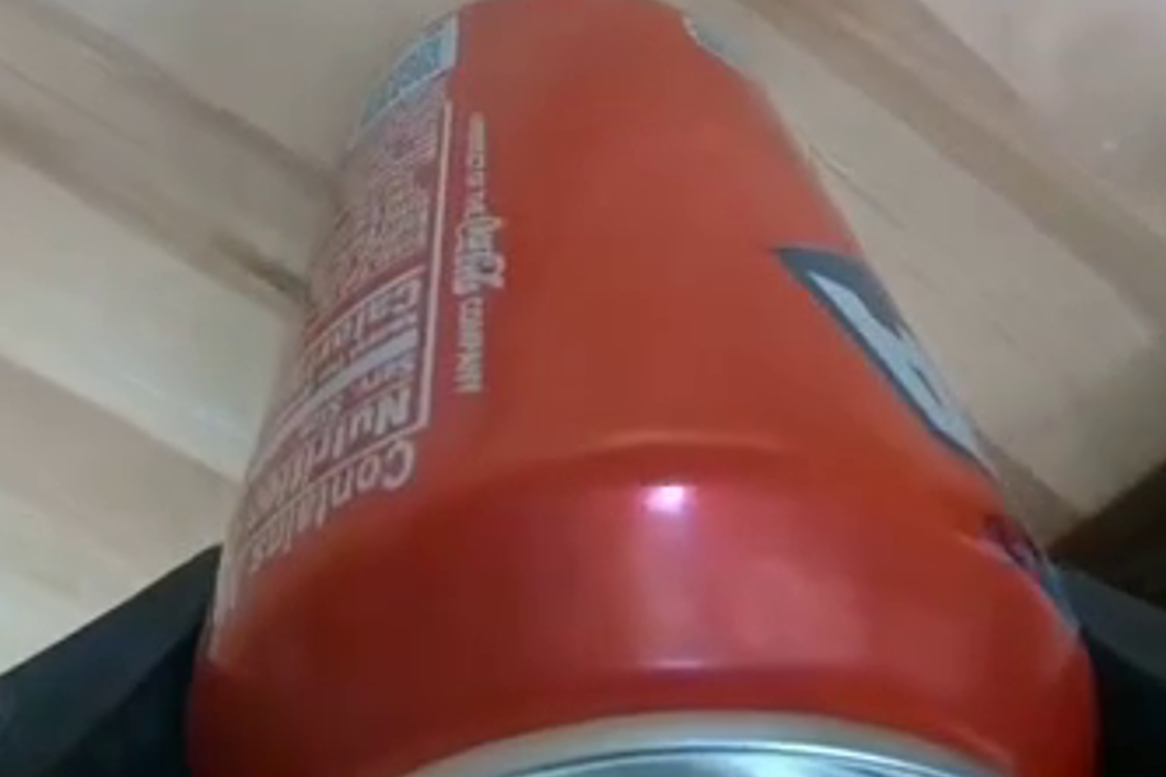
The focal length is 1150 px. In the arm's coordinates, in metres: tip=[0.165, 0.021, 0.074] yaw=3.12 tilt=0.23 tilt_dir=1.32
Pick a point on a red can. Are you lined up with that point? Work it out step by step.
Red can: at (642, 691)
Spot straight below the gripper: (635, 610)
Offset right in the picture: about -0.002 m
Offset up in the picture: about 0.027 m, ignoring height (the point only appears below the landing spot because of the viewpoint)
Picture right, in the arm's axes = (cos(yaw), sin(yaw)) = (cos(3.12), sin(3.12)) = (-1.000, 0.022)
Picture up, in the arm's axes = (-sin(yaw), cos(yaw)) = (-0.022, -1.000)
Move = offset right * picture right + offset up * picture up = -0.002 * (-1.000, 0.022) + 0.027 * (-0.022, -1.000) = (0.001, -0.027) m
Target = tip + move = (0.165, 0.021) + (0.001, -0.027) = (0.166, -0.006) m
Length of the move = sqrt(0.001^2 + (-0.027)^2) = 0.027 m
Lined up (within 0.02 m)? 0.027 >= 0.02, so no
